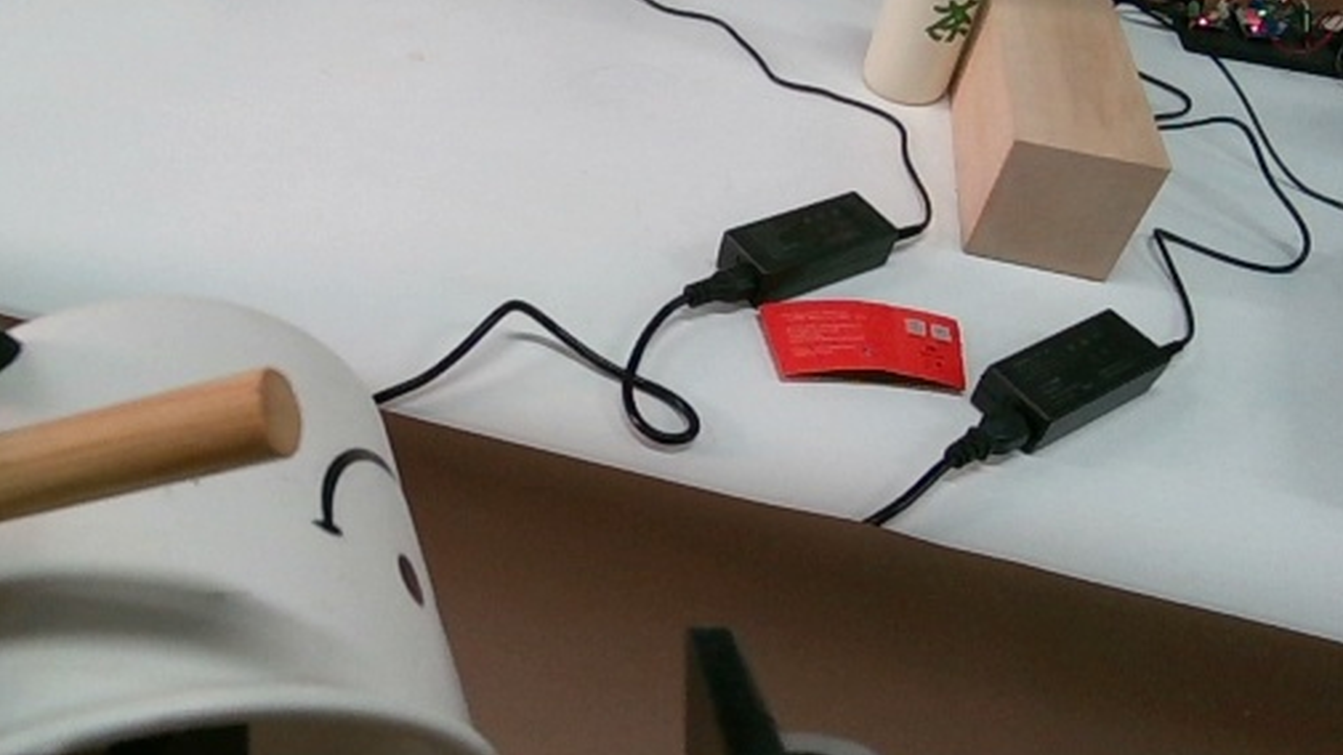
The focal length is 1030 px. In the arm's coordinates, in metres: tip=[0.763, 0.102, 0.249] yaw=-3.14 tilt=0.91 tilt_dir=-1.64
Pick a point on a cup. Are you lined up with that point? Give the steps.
Cup: pixel (206, 567)
Going straight down, the gripper lands at: (467, 675)
Offset right in the image ~ -0.036 m
Offset up in the image ~ -0.003 m
Image right, in the arm's axes = (cos(yaw), sin(yaw)) = (cos(-3.14), sin(-3.14)) = (-1.000, -0.002)
Image up, in the arm's axes = (-sin(yaw), cos(yaw)) = (0.002, -1.000)
Move = offset right * image right + offset up * image up = -0.036 * (-1.000, -0.002) + (-0.003) * (0.002, -1.000) = (0.036, 0.003) m
New position = tip + move = (0.763, 0.102) + (0.036, 0.003) = (0.799, 0.105) m
Length of the move = sqrt(0.036**2 + 0.003**2) = 0.036 m
Lined up (within 0.02 m)? 0.036 >= 0.02, so no
